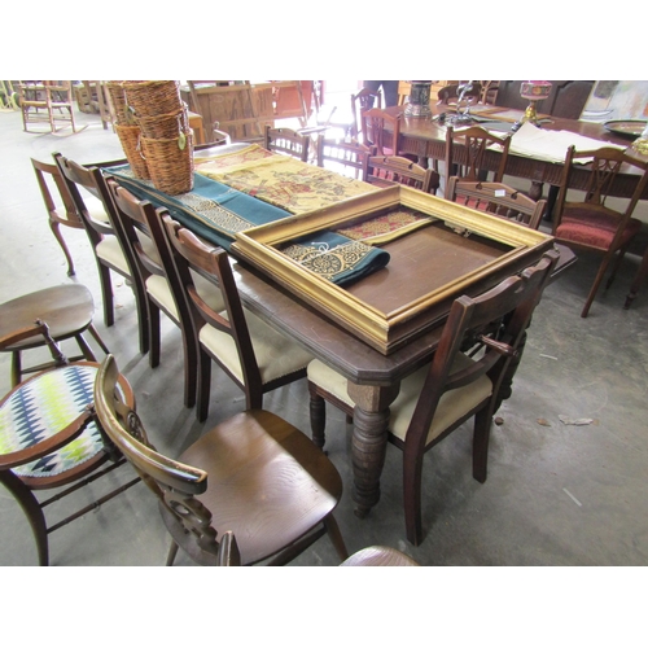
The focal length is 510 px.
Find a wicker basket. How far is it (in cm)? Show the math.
Pixel: (170, 163)
Edge pixels: (160, 139), (182, 192)
Apparent size = sqrt((182 - 160)^2 + (192 - 139)^2) = 57 px
True size ≈ 23.1 cm
Depth = focal length * true size / apparent size = 510 * 23.1 / 57 = 206.7 cm
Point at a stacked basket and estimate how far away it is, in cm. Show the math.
Pixel: (162, 132)
Edge pixels: (147, 81), (180, 192)
Apparent size = sqrt((180 - 147)^2 + (192 - 81)^2) = 116 px
True size ≈ 45.1 cm
Depth = focal length * true size / apparent size = 510 * 45.1 / 116 = 198.3 cm
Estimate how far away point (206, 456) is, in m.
1.518
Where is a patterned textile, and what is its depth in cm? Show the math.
Pixel: (288, 183)
Edge pixels: (196, 170), (379, 189)
Apparent size = sqrt((379 - 196)^2 + (189 - 170)^2) = 184 px
True size ≈ 80.7 cm
Depth = focal length * true size / apparent size = 510 * 80.7 / 184 = 223.7 cm
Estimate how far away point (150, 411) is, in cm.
225.4
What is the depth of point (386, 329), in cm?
131.3
